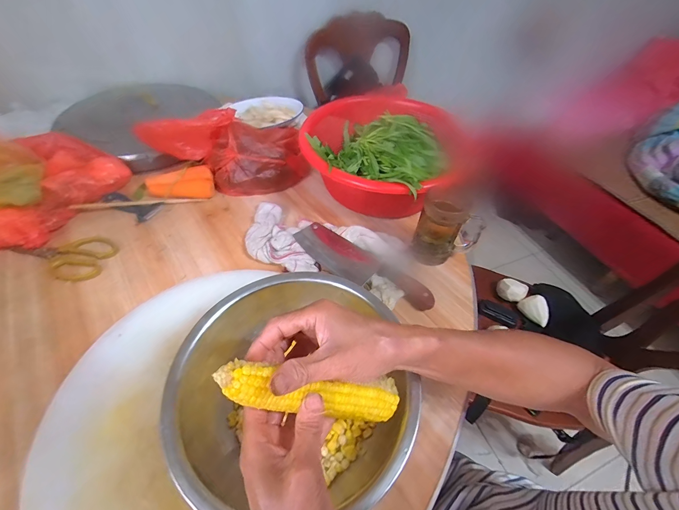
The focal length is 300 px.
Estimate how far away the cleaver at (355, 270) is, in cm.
56.1
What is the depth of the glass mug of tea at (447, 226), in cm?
54.6
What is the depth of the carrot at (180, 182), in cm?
69.5
